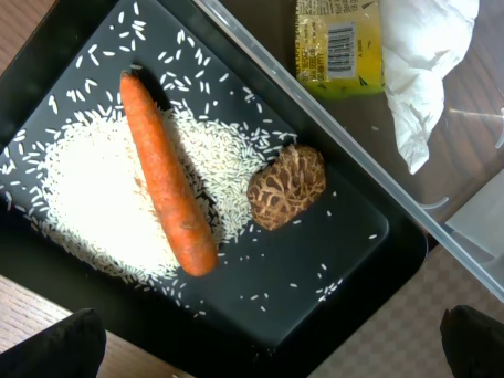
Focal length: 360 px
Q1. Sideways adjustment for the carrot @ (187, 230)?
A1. 0.055m to the left, approximately.

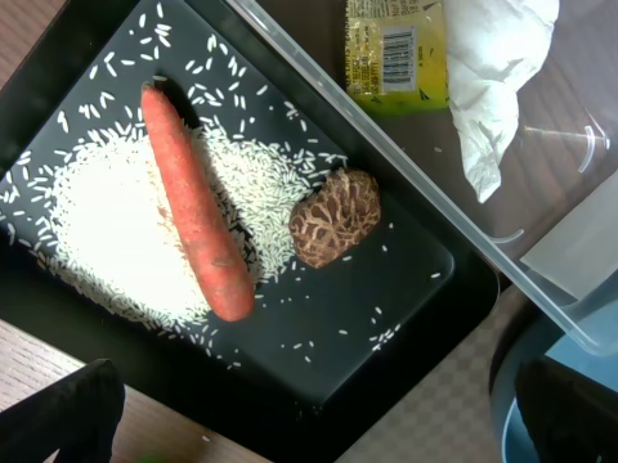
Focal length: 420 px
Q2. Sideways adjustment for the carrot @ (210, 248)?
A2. 0.059m to the left, approximately.

